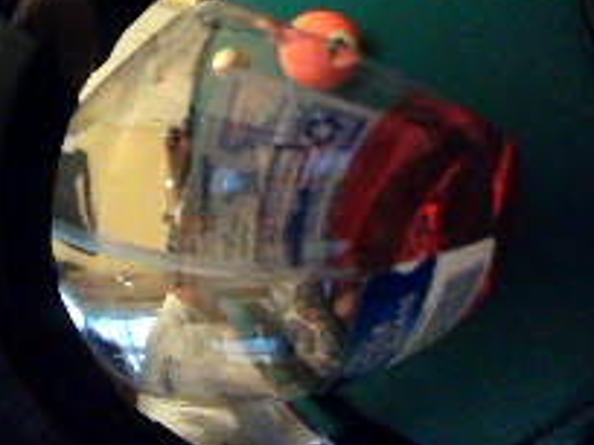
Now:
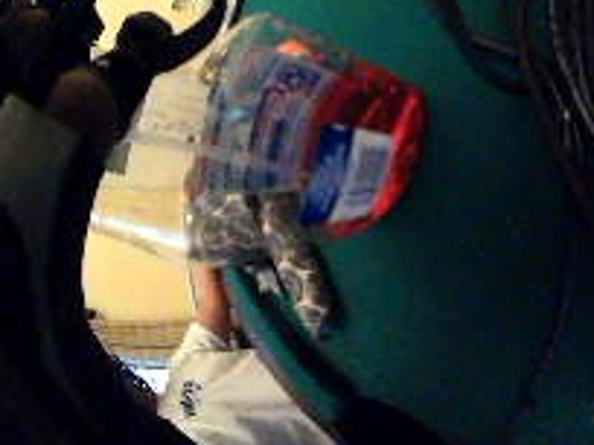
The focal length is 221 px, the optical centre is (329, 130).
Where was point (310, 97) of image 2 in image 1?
moved
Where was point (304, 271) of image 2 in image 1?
[313, 325]
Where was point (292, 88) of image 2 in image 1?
moved
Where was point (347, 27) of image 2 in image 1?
[417, 4]
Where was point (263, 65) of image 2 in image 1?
moved
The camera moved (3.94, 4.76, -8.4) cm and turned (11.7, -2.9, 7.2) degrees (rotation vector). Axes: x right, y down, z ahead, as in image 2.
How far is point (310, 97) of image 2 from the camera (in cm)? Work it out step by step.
Same point in image 1: it moved, so can't triangulate
Estimated depth ≈ 9.2 cm
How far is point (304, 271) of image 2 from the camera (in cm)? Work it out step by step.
Same point in image 1: (313, 325)
Lens distortion: too large to triangulate
Estimated depth ≈ 18.9 cm
